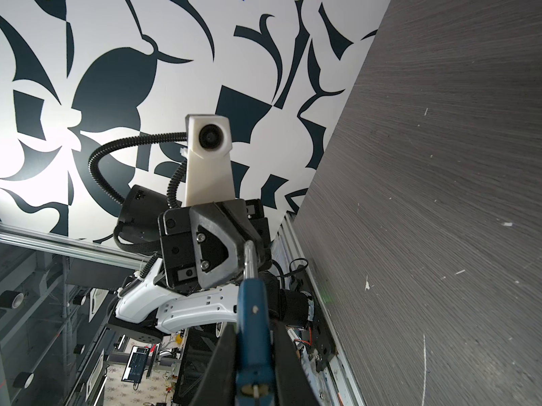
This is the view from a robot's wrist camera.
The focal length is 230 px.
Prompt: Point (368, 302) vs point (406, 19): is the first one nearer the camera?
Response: Yes

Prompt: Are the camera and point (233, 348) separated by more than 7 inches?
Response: No

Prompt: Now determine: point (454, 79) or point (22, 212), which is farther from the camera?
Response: point (22, 212)

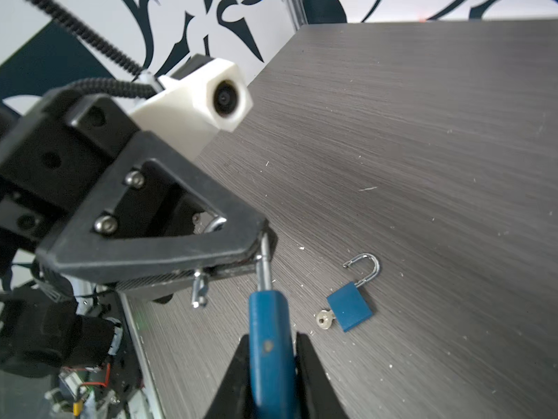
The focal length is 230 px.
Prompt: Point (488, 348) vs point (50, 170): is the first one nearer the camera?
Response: No

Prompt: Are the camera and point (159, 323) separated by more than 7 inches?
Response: Yes

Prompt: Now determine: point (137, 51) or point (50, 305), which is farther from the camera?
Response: point (137, 51)

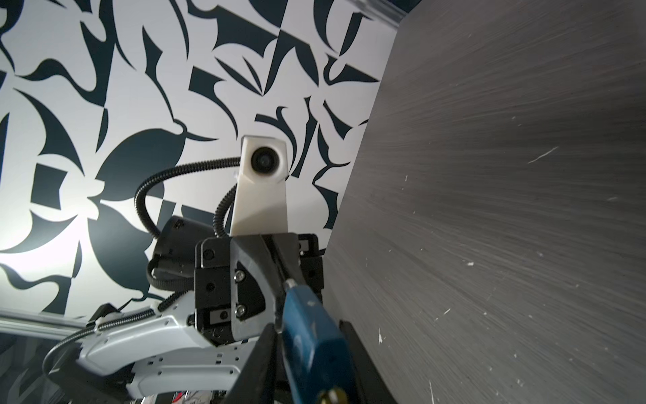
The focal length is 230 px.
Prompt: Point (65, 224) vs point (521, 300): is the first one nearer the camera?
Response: No

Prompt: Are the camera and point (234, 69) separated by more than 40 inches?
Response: No

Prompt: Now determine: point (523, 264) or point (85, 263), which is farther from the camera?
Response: point (85, 263)

